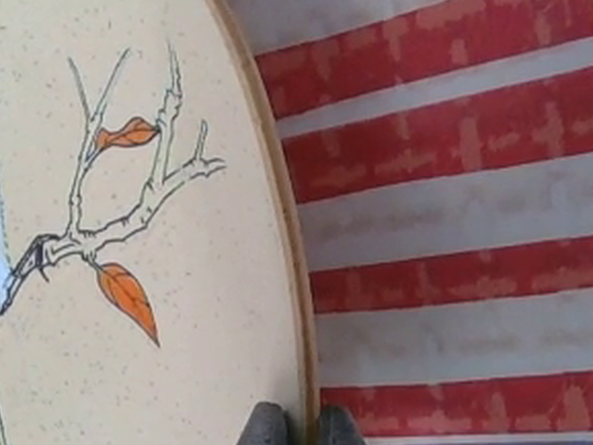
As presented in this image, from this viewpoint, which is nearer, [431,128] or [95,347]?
[431,128]

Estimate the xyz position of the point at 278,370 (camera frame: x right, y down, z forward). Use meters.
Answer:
(-0.003, 0.028, 0.148)

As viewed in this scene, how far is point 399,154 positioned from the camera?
15.1 cm

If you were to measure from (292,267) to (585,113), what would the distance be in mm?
55

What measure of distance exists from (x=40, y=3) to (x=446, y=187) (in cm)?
9.0

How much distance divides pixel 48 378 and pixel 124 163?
5.8cm

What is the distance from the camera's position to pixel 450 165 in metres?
0.15

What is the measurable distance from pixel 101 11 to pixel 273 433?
0.09 metres

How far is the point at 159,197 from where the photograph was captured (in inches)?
6.39

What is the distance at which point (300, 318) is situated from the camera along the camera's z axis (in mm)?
135

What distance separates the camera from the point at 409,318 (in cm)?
15.3

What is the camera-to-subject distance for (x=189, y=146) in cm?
15.5

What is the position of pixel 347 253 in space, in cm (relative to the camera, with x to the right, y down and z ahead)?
(1.0, 0.6, 15.8)

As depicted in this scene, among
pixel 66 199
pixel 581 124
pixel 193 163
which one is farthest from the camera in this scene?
pixel 66 199

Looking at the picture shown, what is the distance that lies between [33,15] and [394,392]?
0.11m

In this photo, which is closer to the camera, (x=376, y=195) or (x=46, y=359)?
(x=376, y=195)

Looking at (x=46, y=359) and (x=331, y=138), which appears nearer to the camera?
(x=331, y=138)

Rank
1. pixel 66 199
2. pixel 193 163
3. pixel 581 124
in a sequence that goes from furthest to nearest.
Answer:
pixel 66 199 > pixel 193 163 > pixel 581 124

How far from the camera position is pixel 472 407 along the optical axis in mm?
148

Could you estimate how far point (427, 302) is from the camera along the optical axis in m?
0.15

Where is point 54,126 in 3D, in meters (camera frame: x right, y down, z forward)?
(-0.051, -0.020, 0.175)

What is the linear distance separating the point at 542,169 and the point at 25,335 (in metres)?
0.12

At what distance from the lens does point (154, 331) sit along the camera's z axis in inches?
6.65
